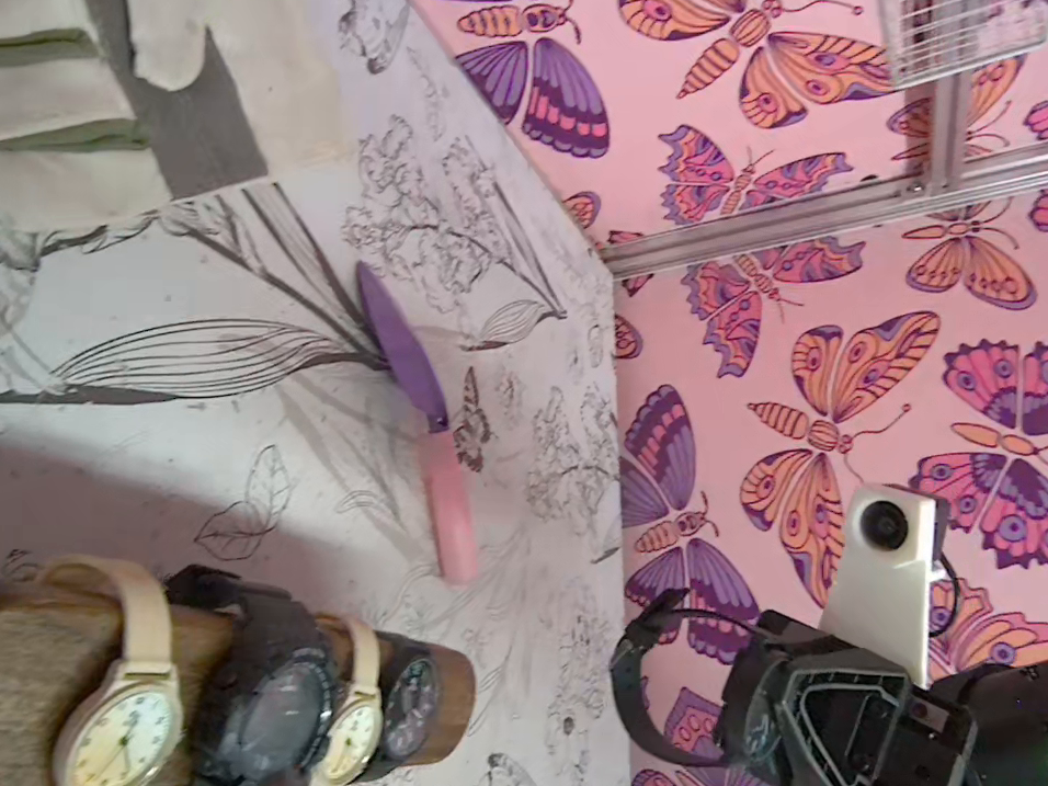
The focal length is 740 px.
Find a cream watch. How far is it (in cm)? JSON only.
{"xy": [118, 737], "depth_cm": 19.9}
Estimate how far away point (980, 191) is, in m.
0.83
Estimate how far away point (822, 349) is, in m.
0.88
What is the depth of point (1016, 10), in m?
0.64
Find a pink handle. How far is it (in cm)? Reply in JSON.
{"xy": [441, 463], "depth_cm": 49.3}
